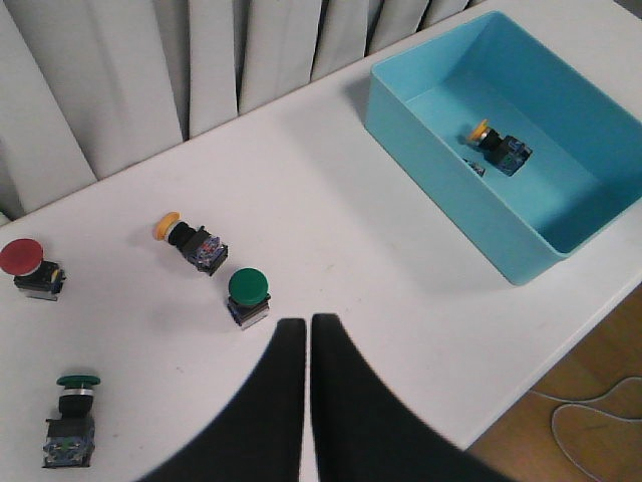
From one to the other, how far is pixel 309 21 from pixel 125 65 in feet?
0.754

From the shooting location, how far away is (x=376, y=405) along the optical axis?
0.076 meters

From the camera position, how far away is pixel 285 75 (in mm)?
668

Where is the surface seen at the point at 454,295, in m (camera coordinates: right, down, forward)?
(0.157, 0.091, 0.581)

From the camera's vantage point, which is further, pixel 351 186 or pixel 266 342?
pixel 351 186

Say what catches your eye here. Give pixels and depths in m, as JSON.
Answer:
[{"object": "red button", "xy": [25, 266], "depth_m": 0.467}, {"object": "yellow button", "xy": [188, 236], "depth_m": 0.550}]

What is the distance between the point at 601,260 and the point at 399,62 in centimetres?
35.6

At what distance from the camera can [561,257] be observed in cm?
50.4

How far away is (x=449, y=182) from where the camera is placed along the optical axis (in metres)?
0.596

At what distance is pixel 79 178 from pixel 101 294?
0.480 feet

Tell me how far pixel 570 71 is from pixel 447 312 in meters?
0.359

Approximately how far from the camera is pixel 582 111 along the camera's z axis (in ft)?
2.164

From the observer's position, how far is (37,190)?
1.812 feet

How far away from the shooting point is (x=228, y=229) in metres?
0.593

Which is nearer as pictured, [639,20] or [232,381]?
[232,381]

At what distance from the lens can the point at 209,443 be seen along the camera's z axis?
0.217 ft

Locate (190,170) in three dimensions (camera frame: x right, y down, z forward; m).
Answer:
(-0.168, -0.062, 0.629)
